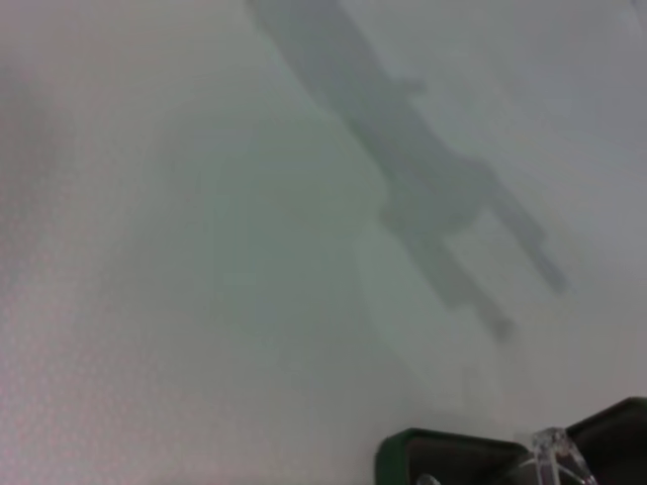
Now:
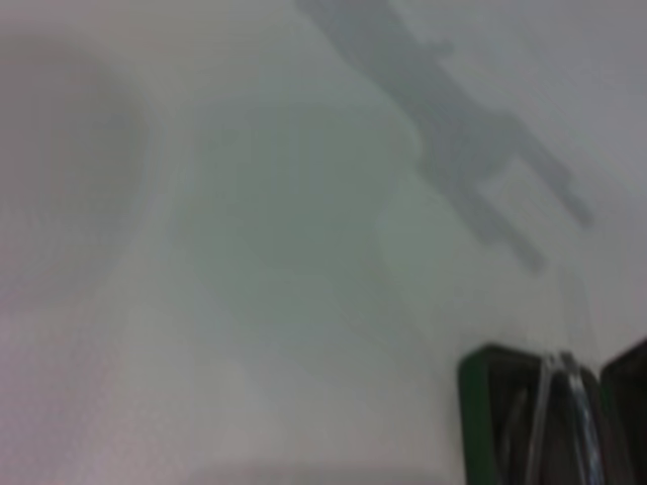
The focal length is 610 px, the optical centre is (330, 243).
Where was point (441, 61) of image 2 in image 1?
[412, 98]
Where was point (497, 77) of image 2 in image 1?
[471, 120]
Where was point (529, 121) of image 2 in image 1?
[502, 171]
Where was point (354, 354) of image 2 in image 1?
[283, 438]
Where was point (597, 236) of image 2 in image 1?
[569, 303]
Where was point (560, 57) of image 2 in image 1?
[538, 104]
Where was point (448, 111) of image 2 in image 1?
[416, 153]
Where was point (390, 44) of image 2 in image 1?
[358, 75]
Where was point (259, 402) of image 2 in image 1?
out of view
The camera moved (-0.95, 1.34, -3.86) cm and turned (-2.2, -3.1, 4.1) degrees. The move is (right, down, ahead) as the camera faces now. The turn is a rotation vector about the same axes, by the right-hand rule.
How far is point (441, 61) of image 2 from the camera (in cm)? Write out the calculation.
Match in image 1: (412, 98)
Lens distortion: small
Without the rotation = (412, 98) rotated by (2.2, 3.1, -4.1) degrees = (435, 65)
Parallax in x = 435 − 441 = -6 px, too small to triangulate
Depth by eye ≈ 37.0 cm
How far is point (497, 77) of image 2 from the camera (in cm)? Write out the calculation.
Match in image 1: (471, 120)
Lens distortion: small
Without the rotation = (471, 120) rotated by (2.2, 3.1, -4.1) degrees = (497, 82)
Parallax in y = 82 − 77 = 5 px, too small to triangulate
Depth by eye ≈ 38.9 cm
